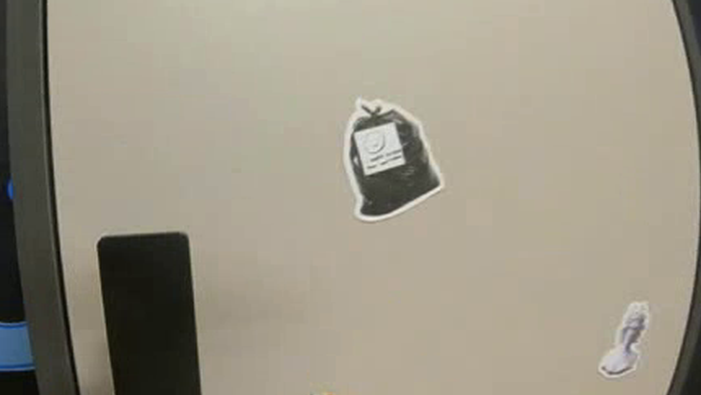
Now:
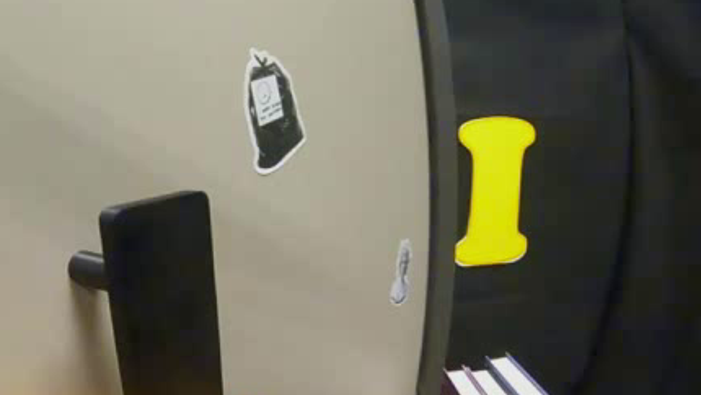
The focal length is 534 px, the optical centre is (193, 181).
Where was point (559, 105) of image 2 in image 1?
hidden
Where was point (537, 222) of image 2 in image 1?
hidden
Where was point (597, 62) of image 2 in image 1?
hidden
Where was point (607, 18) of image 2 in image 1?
hidden
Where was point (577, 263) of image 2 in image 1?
hidden
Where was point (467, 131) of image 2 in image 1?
hidden
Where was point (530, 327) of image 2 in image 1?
hidden
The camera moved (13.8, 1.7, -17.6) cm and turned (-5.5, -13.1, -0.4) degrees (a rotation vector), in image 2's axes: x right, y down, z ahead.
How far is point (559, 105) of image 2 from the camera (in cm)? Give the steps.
Same point in image 1: hidden, so can't triangulate
Estimated depth ≈ 79.3 cm
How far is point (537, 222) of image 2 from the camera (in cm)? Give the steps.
Same point in image 1: hidden, so can't triangulate
Estimated depth ≈ 82.7 cm
